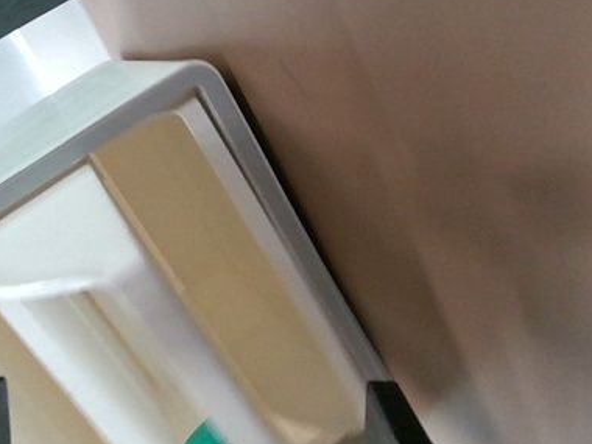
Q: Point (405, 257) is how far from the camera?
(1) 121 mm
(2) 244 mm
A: 2
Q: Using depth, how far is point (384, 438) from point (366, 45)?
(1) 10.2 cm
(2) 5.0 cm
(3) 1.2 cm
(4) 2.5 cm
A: 1
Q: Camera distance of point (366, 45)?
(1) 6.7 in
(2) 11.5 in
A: 1
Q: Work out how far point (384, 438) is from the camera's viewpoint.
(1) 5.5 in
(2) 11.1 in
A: 1
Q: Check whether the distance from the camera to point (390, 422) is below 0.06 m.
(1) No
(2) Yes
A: 1
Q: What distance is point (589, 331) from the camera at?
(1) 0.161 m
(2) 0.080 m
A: 1
